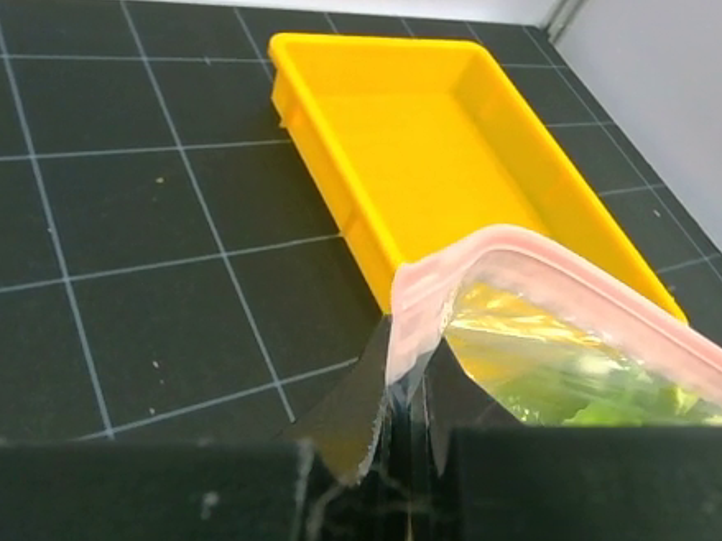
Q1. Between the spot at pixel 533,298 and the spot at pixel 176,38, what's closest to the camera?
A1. The spot at pixel 533,298 sits closer.

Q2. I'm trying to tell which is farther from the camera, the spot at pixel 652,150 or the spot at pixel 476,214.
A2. The spot at pixel 652,150 is farther.

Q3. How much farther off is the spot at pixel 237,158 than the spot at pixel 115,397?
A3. Close to 147 millimetres.

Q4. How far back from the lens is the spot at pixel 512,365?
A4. 176 millimetres from the camera.

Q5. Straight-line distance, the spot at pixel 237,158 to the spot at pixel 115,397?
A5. Somewhere around 226 millimetres.

